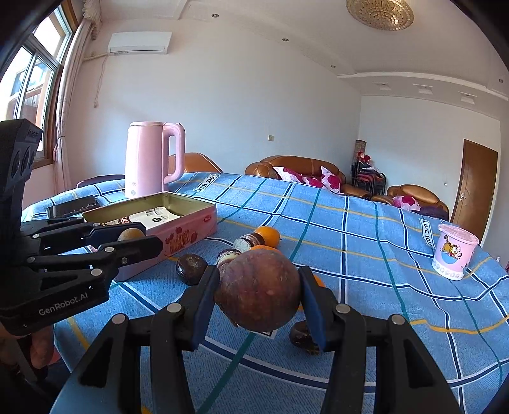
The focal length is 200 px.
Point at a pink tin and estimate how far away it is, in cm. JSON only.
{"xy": [197, 222], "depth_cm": 28.1}
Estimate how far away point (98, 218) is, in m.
0.252
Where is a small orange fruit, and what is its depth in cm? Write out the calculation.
Location: (271, 236)
Edges: (261, 226), (277, 244)
Apparent span = sqrt((277 - 261)^2 + (244 - 226)^2) = 24 px
True span: about 3.6 cm
Distance = focal length * true span / apparent span = 200 * 3.6 / 24 = 30.0 cm
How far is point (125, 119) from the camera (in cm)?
167.7
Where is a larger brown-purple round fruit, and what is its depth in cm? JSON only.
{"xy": [258, 291], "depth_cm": 9.1}
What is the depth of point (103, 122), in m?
1.526
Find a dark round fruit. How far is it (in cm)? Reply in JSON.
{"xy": [191, 266], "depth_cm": 19.7}
